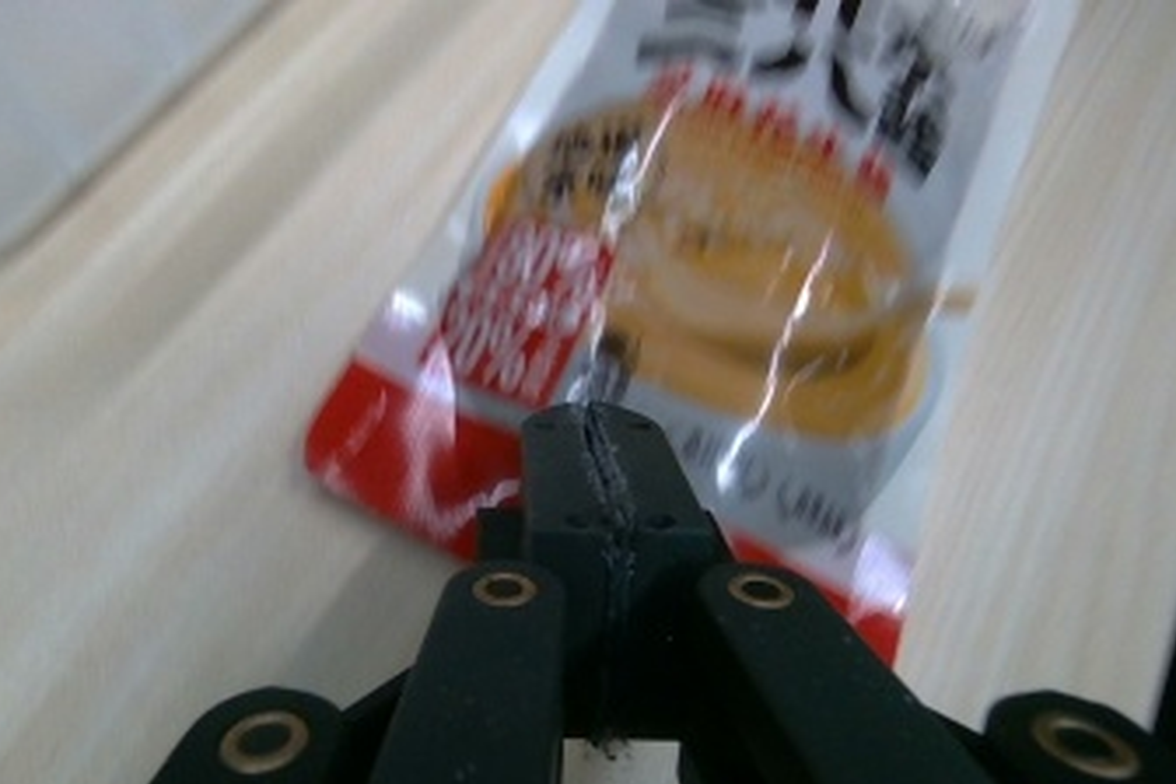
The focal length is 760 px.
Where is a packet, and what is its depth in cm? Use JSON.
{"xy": [701, 260], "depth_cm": 11.8}
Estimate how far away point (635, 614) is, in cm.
7.1
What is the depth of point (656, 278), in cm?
11.7
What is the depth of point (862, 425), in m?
0.118
